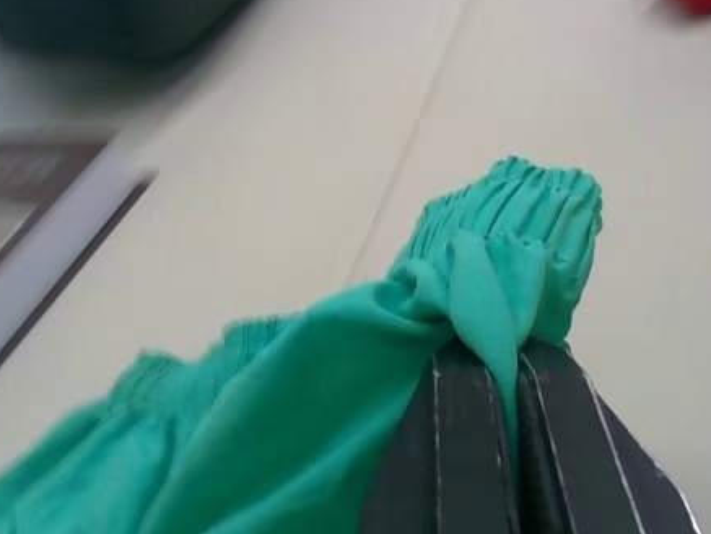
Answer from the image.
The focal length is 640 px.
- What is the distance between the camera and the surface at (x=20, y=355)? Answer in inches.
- 14.0 inches
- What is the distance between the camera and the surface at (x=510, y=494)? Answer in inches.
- 2.3 inches
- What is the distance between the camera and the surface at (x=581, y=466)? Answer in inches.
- 2.4 inches
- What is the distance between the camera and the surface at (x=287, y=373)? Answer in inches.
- 4.0 inches
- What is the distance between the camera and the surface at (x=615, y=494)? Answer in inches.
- 2.3 inches
